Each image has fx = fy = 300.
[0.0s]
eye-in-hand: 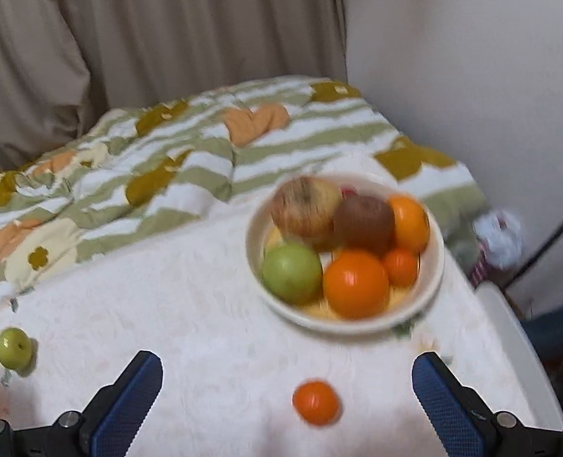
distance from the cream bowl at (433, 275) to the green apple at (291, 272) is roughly 5.0 inches
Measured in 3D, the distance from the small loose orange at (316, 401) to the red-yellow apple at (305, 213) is 6.3 inches.
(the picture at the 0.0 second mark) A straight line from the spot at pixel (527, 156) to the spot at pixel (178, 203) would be 31.8 inches long.
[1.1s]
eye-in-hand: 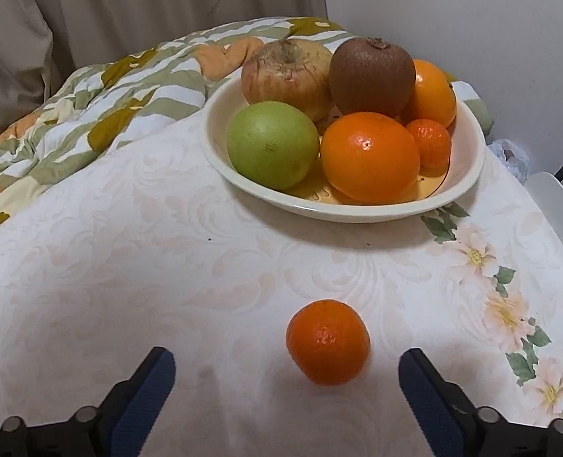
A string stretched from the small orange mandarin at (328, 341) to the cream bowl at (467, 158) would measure 5.9 inches.
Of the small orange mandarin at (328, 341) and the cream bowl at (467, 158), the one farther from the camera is the cream bowl.
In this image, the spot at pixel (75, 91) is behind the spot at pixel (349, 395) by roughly 26.1 inches.
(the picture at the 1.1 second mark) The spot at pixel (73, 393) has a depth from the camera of 5.0 inches.
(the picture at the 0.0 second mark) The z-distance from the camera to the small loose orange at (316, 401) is 7.2 inches.
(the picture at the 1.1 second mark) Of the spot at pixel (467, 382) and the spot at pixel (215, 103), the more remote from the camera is the spot at pixel (215, 103).
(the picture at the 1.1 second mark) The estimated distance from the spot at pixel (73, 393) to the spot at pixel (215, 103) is 8.7 inches.
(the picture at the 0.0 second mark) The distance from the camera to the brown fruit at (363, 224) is 9.4 inches.
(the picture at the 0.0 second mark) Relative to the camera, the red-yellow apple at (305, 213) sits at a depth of 10.7 inches.
